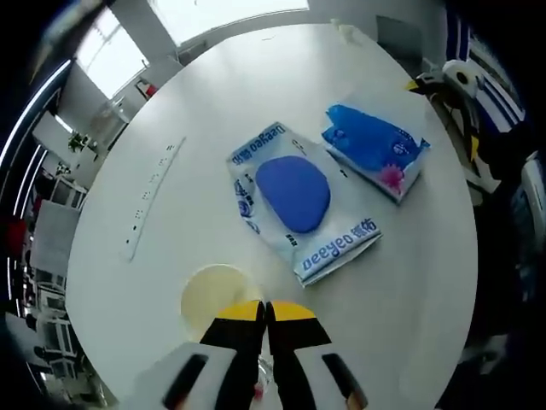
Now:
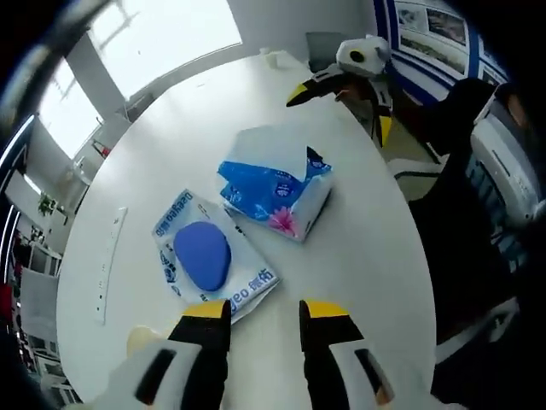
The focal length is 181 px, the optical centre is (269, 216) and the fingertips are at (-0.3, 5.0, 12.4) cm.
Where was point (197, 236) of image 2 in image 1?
[290, 170]
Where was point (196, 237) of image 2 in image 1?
[289, 171]
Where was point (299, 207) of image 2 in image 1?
[411, 168]
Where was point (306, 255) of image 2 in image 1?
[400, 218]
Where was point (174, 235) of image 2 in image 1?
[258, 166]
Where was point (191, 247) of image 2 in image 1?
[281, 181]
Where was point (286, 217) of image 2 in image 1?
[395, 174]
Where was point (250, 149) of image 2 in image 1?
[366, 101]
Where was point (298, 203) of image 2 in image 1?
[413, 164]
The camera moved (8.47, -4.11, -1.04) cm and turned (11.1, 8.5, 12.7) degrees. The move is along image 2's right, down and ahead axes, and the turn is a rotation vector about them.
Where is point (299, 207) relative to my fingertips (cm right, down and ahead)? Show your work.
Match in image 1: (411, 168)
Lens distortion: too large to triangulate
Depth by eye ≈ 18.1 cm
Right of the camera = (x - centre x) × depth / focal length = (299 - 269) × 18.1 / 181 = 3.0 cm
Down from the camera = (y - centre y) × depth / focal length = (207 - 216) × 18.1 / 181 = -0.9 cm
From the fingertips = (right, down, depth) - fingertips = (3.0, -0.9, 18.1) - (-0.3, 5.0, 12.4) = (3.3, -5.9, 5.7) cm
Between the fingers? no
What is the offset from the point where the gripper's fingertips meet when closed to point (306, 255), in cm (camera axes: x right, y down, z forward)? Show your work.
Match in image 1: (400, 218)
Lens distortion: too large to triangulate
Depth by eye ≈ 21.0 cm
Right of the camera ≈ 4.5 cm
Down from the camera ≈ 4.7 cm
From the fingertips = (right, down, depth) - fingertips = (4.5, 4.7, 21.0) - (-0.3, 5.0, 12.4) = (4.8, -0.3, 8.6) cm
Between the fingers? no
